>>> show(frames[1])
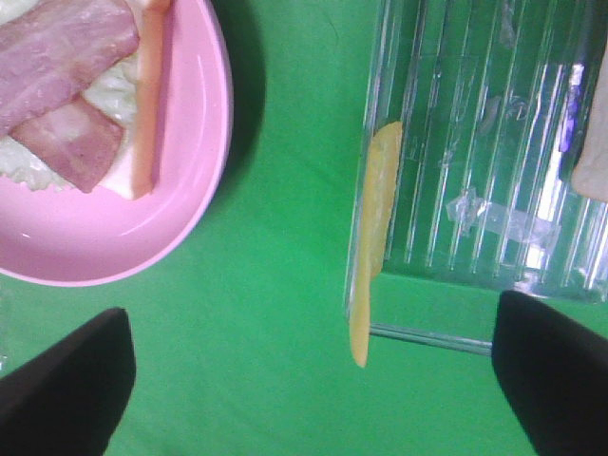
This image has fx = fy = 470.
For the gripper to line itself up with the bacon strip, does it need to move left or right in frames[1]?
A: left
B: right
A
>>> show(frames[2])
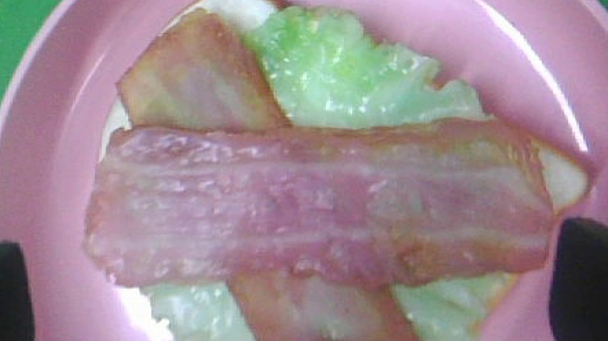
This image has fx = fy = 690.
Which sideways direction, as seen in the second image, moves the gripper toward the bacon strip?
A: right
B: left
A
